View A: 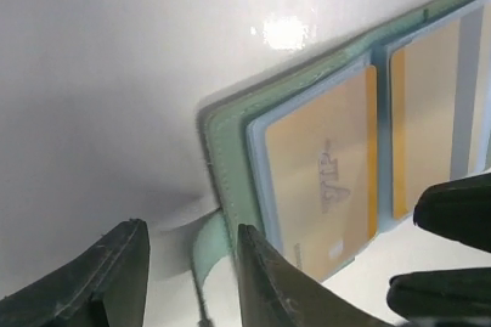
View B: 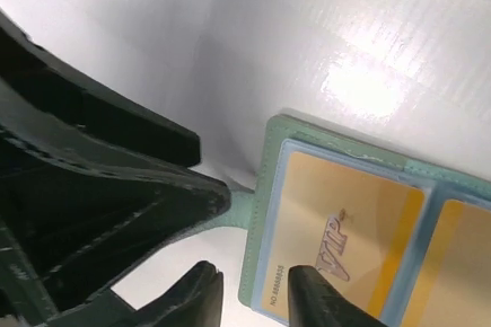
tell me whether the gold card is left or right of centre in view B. right
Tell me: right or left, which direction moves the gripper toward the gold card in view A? right
